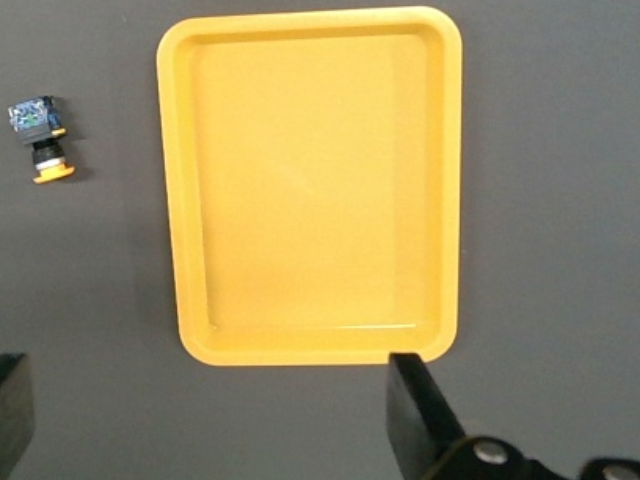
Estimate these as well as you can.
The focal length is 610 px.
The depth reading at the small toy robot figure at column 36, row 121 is 567 mm.
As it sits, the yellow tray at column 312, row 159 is 29 mm tall.
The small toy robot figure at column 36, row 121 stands 25 mm high.
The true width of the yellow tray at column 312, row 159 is 263 mm.
